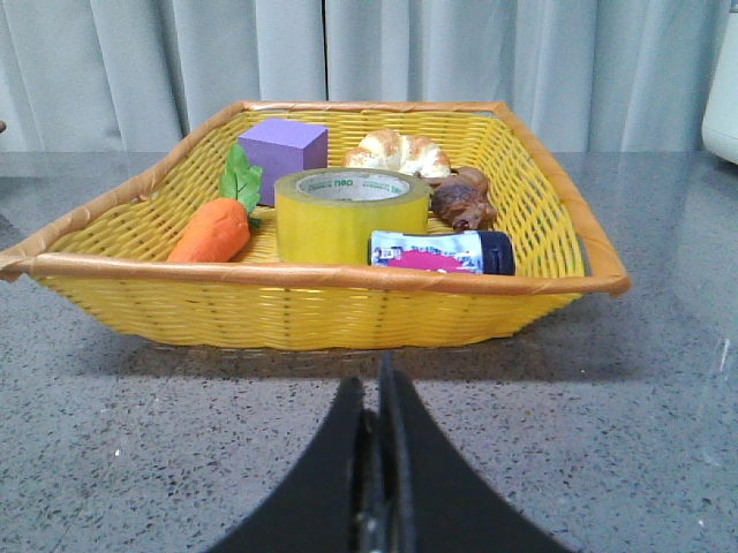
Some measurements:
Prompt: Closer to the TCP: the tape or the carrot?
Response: The tape.

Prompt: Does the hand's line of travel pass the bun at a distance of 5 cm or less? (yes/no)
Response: Yes.

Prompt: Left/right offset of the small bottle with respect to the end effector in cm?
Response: Right: 3.8 cm.

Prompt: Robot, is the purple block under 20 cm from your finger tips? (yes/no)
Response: No.

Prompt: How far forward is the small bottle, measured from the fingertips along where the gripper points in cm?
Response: Approx. 19.0 cm.

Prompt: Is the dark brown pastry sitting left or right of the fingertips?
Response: Right.

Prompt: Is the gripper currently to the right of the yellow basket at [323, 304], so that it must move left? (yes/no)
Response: Yes.

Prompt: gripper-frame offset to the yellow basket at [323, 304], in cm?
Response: Left: 2.4 cm, down: 4.0 cm, forward: 14.3 cm.

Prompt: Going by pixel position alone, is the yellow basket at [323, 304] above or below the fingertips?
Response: Above.

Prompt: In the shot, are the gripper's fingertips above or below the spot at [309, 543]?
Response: Above.

